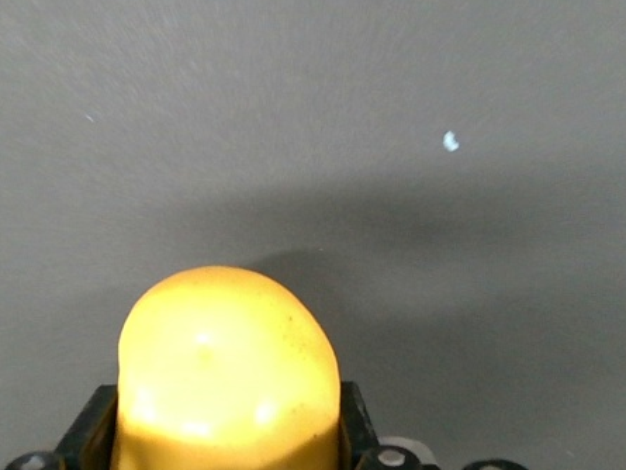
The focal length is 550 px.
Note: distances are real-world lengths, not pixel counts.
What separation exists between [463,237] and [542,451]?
95 mm

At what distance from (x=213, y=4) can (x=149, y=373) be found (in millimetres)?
127

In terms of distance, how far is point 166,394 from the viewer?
12.6 cm

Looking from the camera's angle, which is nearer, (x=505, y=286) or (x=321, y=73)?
(x=321, y=73)

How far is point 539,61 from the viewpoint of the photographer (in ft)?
0.65

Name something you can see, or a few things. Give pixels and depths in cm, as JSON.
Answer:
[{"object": "potato", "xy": [227, 362], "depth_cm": 12.8}]

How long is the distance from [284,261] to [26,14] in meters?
0.13

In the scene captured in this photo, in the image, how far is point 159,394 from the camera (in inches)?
4.98

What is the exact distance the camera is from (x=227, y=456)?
0.12 meters

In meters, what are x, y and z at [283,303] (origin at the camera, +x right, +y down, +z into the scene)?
(-0.008, 0.018, 0.142)

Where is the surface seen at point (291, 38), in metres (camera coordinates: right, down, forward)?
(-0.008, -0.069, 0.190)

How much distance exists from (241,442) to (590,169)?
0.16 m

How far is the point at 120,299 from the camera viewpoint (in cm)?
20.2

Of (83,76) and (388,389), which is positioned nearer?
(83,76)

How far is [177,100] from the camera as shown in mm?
191

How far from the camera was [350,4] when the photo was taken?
0.622 feet

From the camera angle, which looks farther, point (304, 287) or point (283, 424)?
point (304, 287)

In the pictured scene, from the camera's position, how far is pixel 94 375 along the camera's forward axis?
0.21m
